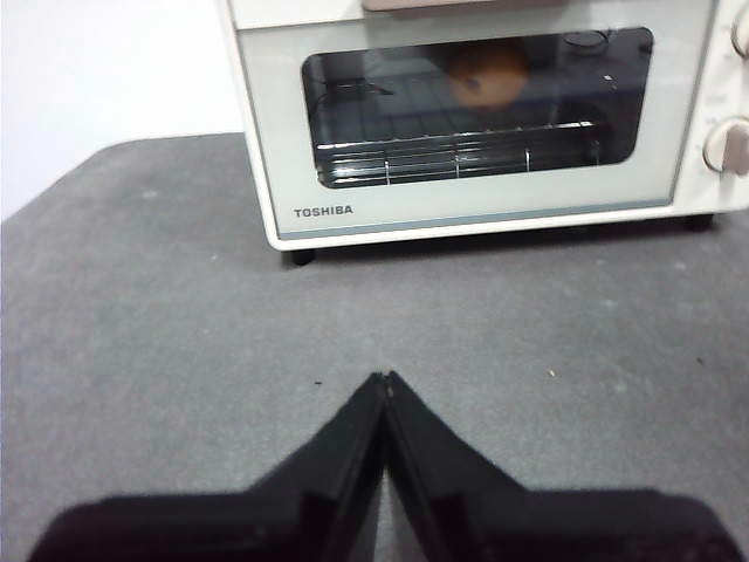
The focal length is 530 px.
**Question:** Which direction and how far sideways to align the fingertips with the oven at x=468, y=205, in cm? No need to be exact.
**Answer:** 6 centimetres to the right, more or less.

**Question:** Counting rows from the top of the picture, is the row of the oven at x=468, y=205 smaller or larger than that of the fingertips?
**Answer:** The row number is smaller for the oven at x=468, y=205.

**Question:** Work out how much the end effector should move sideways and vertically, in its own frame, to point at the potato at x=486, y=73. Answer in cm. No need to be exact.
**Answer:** It's 6 centimetres to the right and 8 centimetres up in the gripper's frame.

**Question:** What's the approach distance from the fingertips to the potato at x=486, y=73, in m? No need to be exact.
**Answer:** About 0.26 metres.

